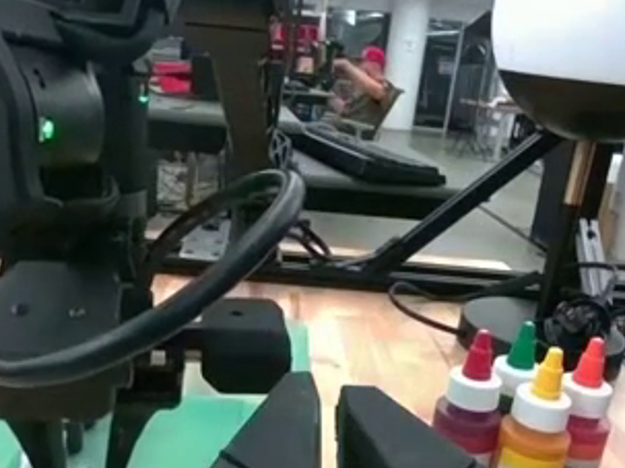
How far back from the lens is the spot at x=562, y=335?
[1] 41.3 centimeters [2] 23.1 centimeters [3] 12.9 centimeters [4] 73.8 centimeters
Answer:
4
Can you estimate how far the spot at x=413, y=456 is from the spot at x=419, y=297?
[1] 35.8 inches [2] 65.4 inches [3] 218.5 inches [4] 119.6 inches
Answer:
1
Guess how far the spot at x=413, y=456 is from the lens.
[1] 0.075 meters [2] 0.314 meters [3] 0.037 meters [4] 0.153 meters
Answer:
1
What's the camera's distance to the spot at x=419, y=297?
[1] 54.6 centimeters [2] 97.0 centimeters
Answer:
2
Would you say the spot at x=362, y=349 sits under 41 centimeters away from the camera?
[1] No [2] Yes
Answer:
1
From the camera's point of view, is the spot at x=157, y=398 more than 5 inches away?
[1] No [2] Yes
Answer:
2
